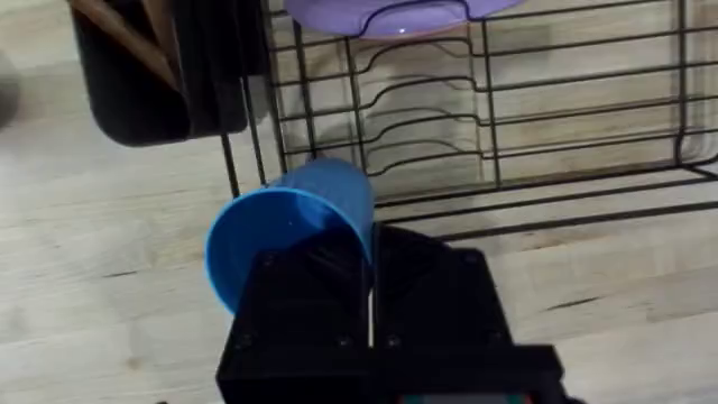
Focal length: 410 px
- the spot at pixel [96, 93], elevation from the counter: 12.6 centimetres.
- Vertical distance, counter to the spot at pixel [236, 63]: 4.3 centimetres.
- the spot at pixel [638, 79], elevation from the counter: 0.0 centimetres.
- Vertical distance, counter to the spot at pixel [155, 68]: 9.5 centimetres.
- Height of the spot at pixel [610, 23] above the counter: 0.0 centimetres.
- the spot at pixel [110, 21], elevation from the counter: 12.1 centimetres.
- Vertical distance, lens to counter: 35.5 centimetres.
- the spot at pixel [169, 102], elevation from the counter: 7.1 centimetres.
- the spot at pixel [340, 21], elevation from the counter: 4.0 centimetres.
